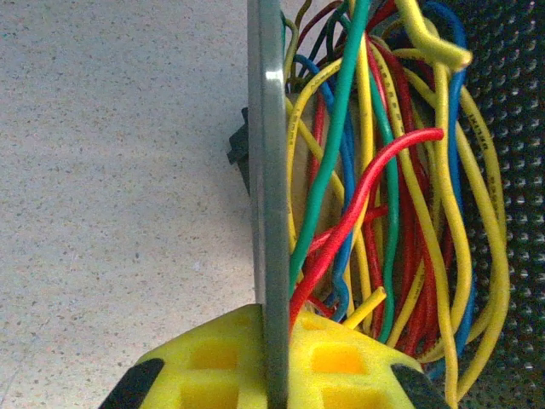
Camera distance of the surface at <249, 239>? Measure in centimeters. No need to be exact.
40 centimeters
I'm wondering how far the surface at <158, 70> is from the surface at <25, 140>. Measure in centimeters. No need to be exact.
15 centimeters
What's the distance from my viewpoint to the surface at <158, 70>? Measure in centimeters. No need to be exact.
38 centimeters
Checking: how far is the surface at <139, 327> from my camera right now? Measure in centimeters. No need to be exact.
33 centimeters
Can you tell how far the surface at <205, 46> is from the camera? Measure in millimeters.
409 millimeters
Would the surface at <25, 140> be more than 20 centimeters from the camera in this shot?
yes
